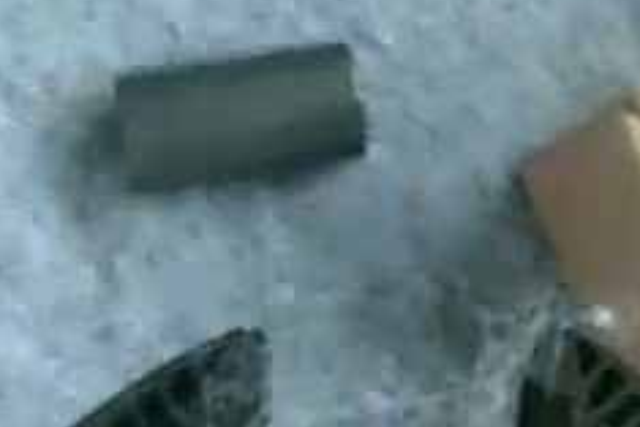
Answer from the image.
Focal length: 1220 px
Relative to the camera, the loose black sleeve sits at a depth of 16.9 cm.
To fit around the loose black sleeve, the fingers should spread 1.8 cm.
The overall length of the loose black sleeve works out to 4.1 cm.
